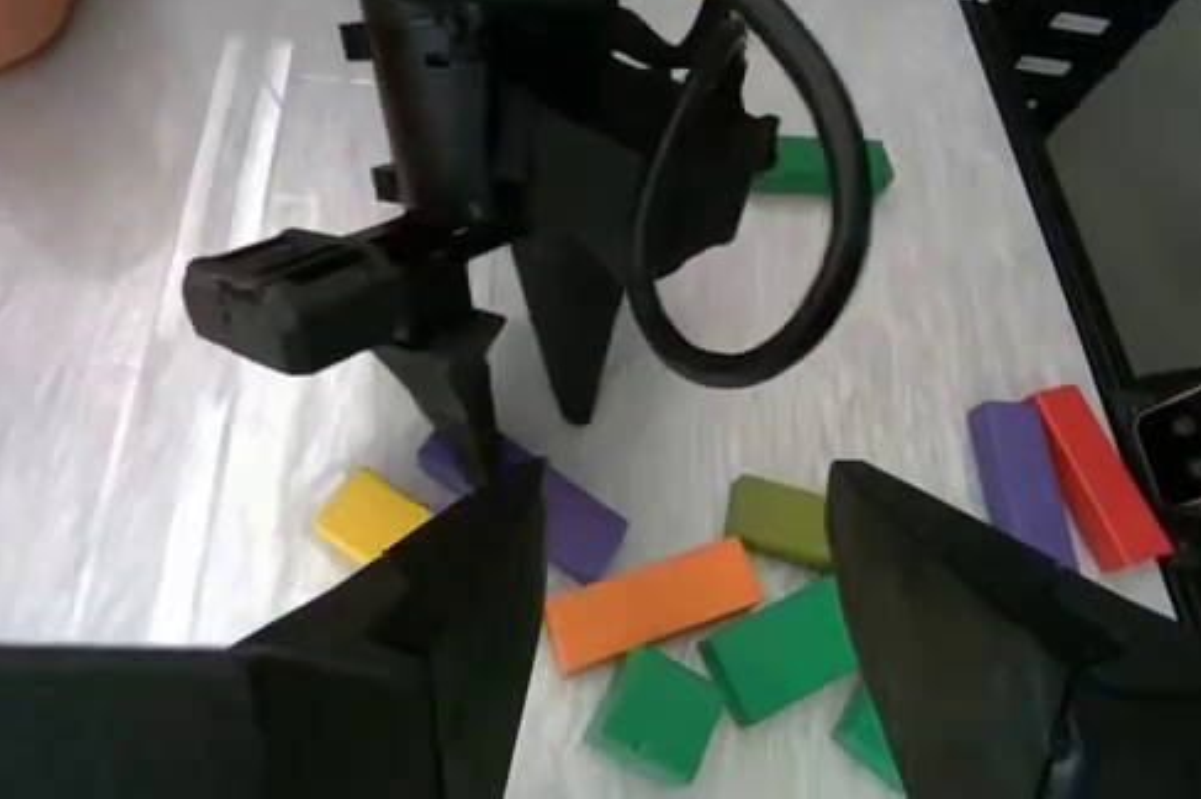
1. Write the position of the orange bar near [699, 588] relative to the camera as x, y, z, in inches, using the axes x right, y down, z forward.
(1.4, 3.0, 10.6)
